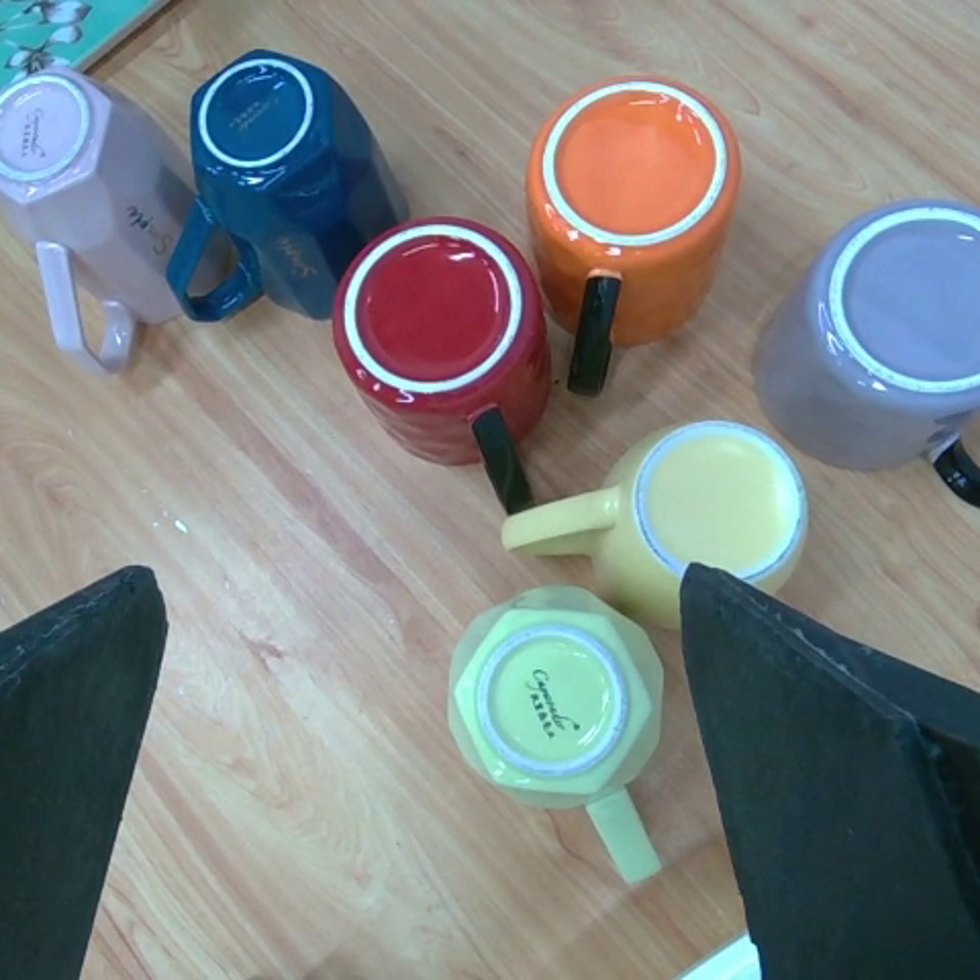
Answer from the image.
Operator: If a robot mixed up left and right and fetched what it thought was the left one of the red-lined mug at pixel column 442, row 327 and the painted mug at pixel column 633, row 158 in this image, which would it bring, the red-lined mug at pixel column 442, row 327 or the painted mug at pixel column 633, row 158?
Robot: the painted mug
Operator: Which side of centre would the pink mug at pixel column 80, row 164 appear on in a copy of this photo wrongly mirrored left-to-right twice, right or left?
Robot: left
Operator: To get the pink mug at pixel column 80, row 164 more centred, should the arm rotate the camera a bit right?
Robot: no
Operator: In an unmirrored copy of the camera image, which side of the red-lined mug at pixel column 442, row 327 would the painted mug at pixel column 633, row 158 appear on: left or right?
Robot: right
